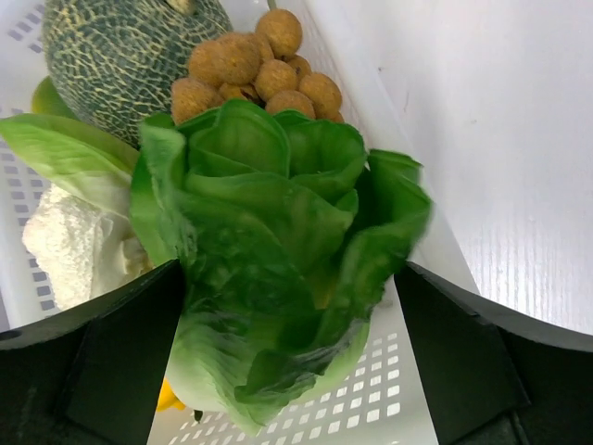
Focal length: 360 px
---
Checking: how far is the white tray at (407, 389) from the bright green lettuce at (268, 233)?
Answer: 115mm.
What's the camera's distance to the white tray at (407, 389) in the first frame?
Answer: 171mm.
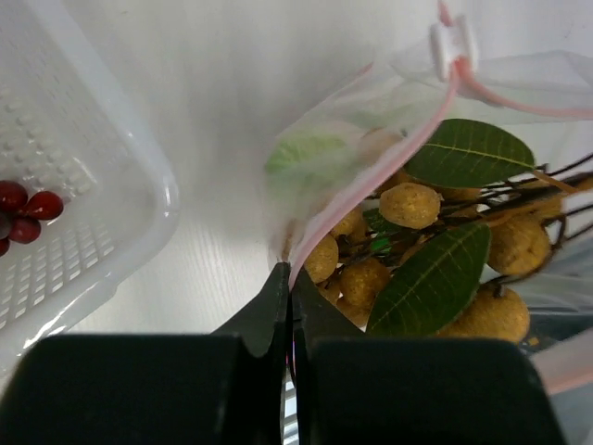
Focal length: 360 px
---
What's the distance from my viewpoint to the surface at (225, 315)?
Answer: 327mm.
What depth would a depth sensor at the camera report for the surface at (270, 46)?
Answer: 310mm.
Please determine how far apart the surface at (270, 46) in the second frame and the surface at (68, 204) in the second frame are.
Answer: 205mm.
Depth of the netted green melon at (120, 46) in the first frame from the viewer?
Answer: 188mm.
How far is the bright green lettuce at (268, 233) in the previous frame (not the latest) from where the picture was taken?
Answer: 109mm.
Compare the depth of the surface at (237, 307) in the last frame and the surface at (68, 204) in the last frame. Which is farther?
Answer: The surface at (237, 307) in the last frame.
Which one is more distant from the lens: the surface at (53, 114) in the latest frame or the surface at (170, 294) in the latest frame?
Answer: The surface at (170, 294) in the latest frame.
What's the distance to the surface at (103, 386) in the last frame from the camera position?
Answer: 30mm.
